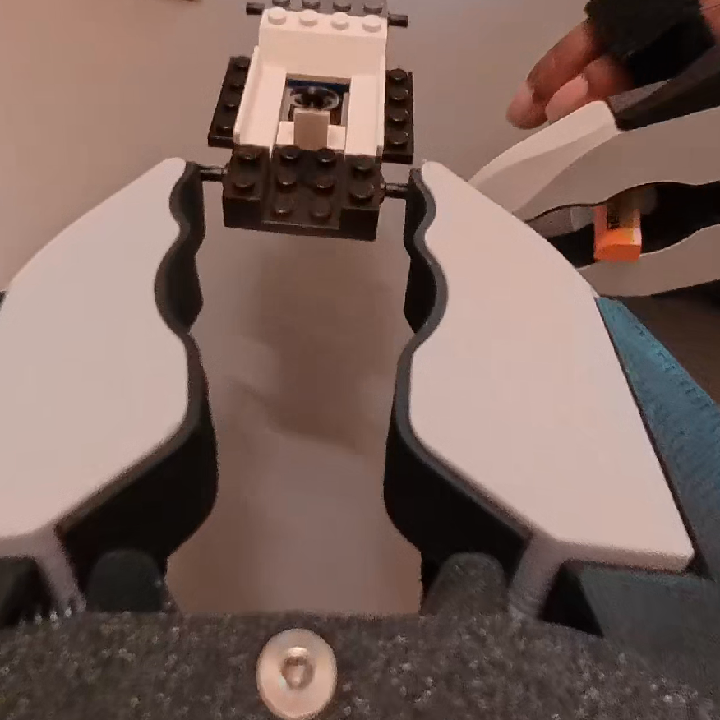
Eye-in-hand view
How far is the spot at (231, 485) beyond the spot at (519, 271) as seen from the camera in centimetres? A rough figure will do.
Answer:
Looks like 11 centimeters.
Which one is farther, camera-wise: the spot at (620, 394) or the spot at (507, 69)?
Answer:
The spot at (507, 69).
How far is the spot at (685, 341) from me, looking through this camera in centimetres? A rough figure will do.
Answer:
I'd say 30 centimeters.
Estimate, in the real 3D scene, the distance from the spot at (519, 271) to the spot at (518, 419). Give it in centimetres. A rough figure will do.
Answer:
It comes to 3 centimeters.
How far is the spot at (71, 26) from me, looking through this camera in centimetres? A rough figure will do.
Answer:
Maybe 21 centimeters.
